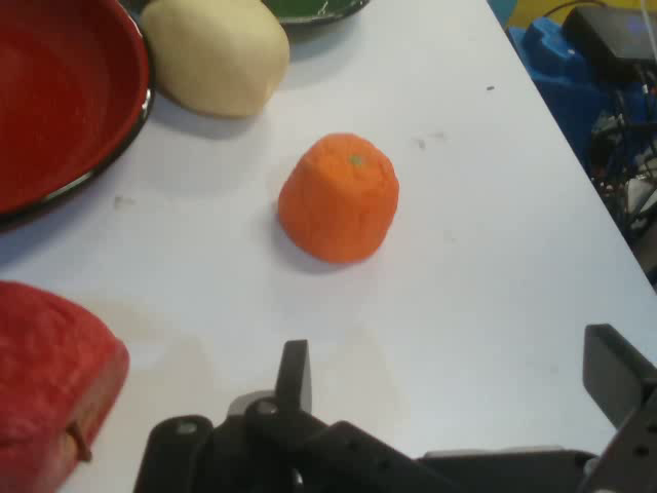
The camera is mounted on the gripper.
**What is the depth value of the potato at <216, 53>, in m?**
0.344 metres

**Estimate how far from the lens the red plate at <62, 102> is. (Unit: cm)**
35.5 centimetres

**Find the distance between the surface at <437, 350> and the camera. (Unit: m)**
0.323 metres

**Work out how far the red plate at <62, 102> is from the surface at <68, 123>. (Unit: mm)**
18 millimetres

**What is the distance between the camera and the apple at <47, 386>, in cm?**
20.2 centimetres

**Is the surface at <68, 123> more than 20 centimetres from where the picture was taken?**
yes

